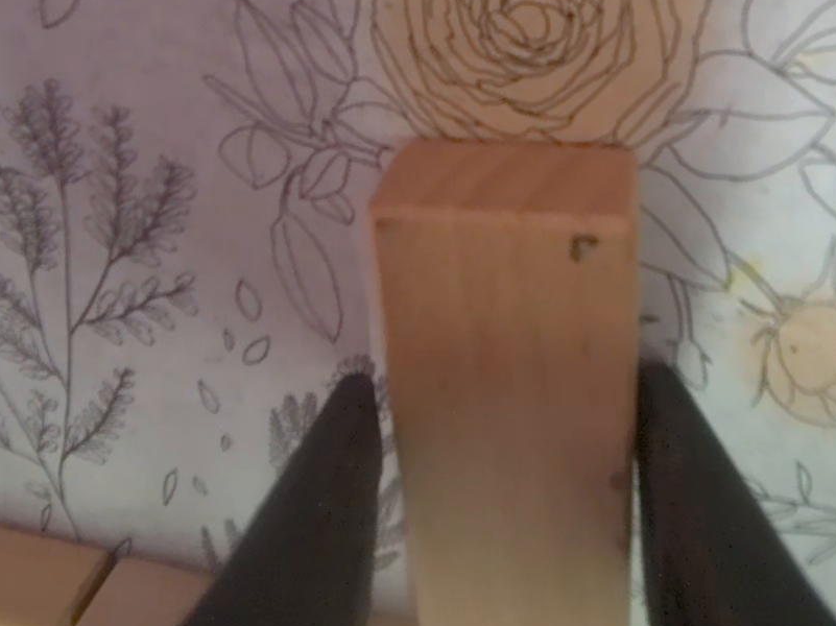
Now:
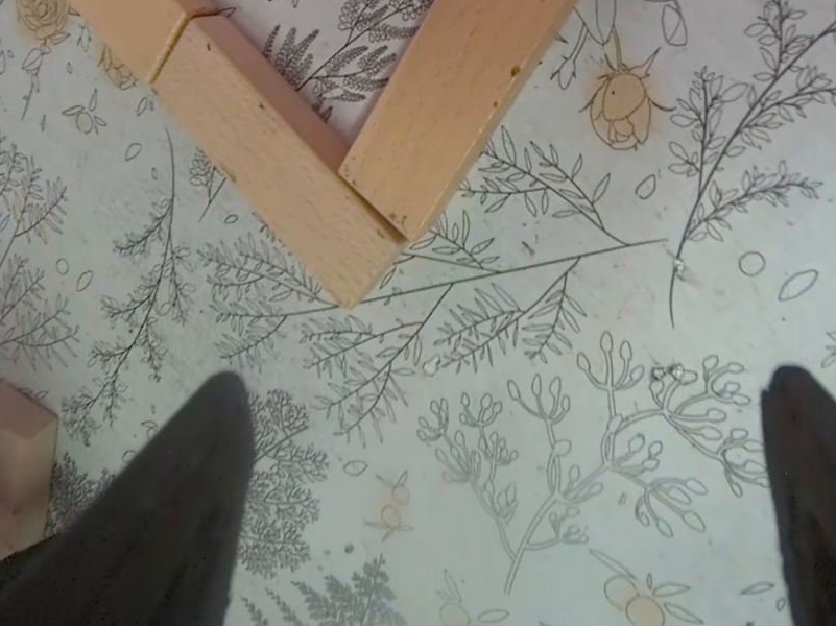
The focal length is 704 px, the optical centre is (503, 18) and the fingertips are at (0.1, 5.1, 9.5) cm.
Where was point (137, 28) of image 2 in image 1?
out of view
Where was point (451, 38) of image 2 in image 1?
[465, 492]
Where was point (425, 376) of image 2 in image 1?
out of view
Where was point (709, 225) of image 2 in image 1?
out of view
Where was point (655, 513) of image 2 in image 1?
out of view
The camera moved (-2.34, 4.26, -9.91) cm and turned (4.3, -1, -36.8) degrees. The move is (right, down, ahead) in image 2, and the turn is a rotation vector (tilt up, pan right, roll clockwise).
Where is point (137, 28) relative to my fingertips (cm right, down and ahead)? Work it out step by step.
Same point in image 1: out of view, so can't triangulate
Depth ~ 22.0 cm
Right of the camera = (x - centre x) * depth / focal length = (137 - 503) * 22.0 / 704 = -11.4 cm
Down from the camera = (y - centre y) * depth / focal length = (28 - 18) * 22.0 / 704 = 0.3 cm
Offset = (right, down, depth) - fingertips = (-11.4, 0.3, 22.0) - (0.1, 5.1, 9.5) = (-11.5, -4.8, 12.5) cm
Is that point where the fingertips would close? no
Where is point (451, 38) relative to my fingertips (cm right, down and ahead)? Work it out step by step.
Same point in image 1: (465, 492)
Lens distortion: small
Corrected for the turn = (465, 492) rotated by (-4.3, 1, 36.8) degrees = (169, 446)
Parallax in y = 446 - 38 = 408 px
Pixels from centre = 446 - 18 = 428 px
Depth = (focal length * move down - pixels from centre * move ahead) / parallax = (704 * 4.26 - 428 * (-9.91)) / 408 = (2999.04 - (-4241.48)) / 408 = 7240.52 / 408 = 17.7 cm
Right of the camera = (x - centre x) * depth / focal length = (451 - 503) * 17.7 / 704 = -1.3 cm
Down from the camera = (y - centre y) * depth / focal length = (38 - 18) * 17.7 / 704 = 0.5 cm
Offset = (right, down, depth) - fingertips = (-1.3, 0.5, 17.7) - (0.1, 5.1, 9.5) = (-1.4, -4.6, 8.2) cm
Is that point where the fingertips would close? no
